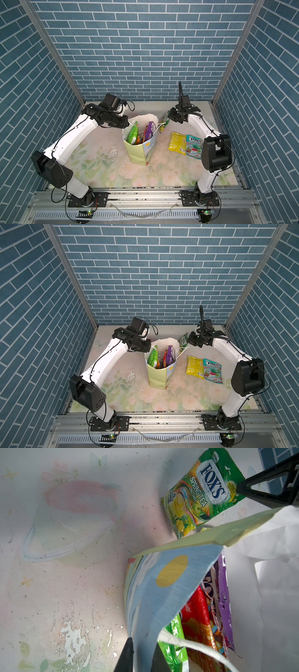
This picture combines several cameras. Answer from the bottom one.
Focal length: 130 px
The green packet at (198, 496) — how far ahead of the fingertips along the approach axis?
=> Looks like 9.0 inches.
Looking at the gripper, is the green packet at (198, 496) off to its left or its right?
=> The green packet at (198, 496)? right.
To aim straight at the green packet at (198, 496), how far up or down in the gripper's frame should the gripper travel?
=> Moving 3.7 inches up aligns it.
